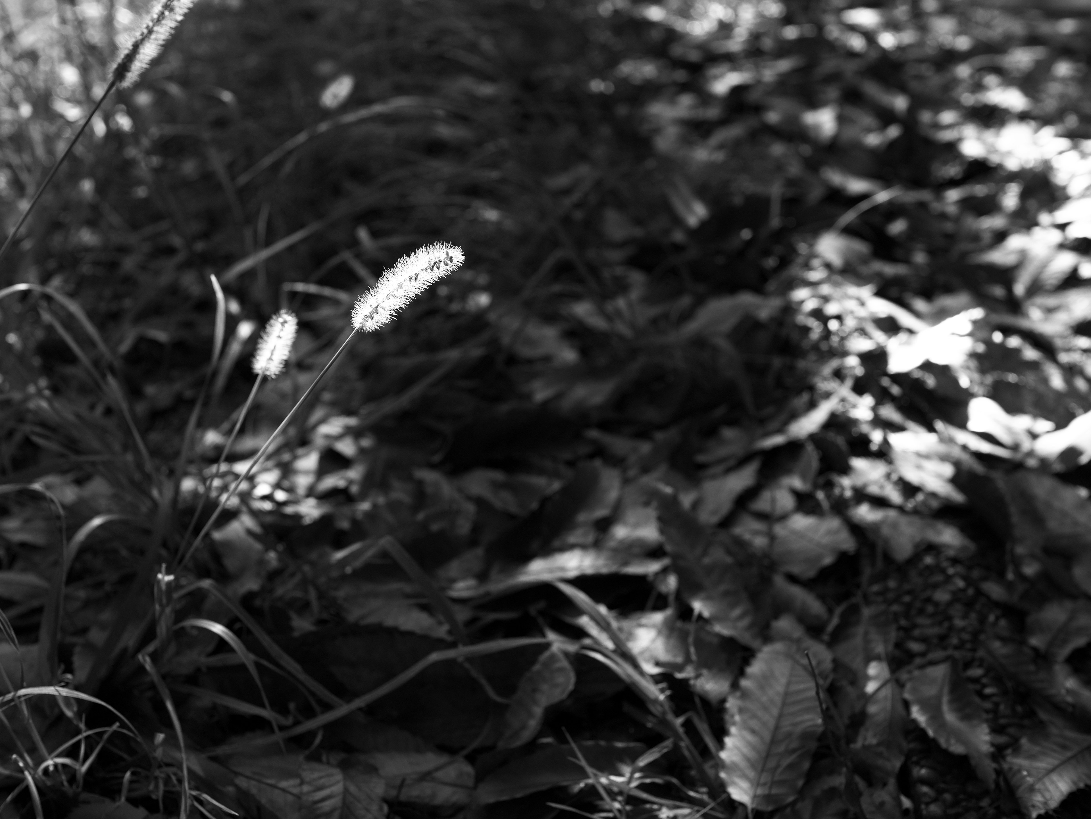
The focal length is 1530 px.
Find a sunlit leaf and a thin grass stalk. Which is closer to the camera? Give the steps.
Sunlit leaf: pixel (770, 730), depth ≈ 80.8 cm
Thin grass stalk: pixel (204, 391), depth ≈ 94.2 cm
Compare the depths: 80.8 < 94.2
Closer to the camera: sunlit leaf
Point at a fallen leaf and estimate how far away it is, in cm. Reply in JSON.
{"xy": [557, 768], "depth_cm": 81.0}
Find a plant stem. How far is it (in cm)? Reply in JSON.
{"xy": [262, 453], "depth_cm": 72.2}
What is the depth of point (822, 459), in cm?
101.5
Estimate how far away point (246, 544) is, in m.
0.950
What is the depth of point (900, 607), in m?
0.911
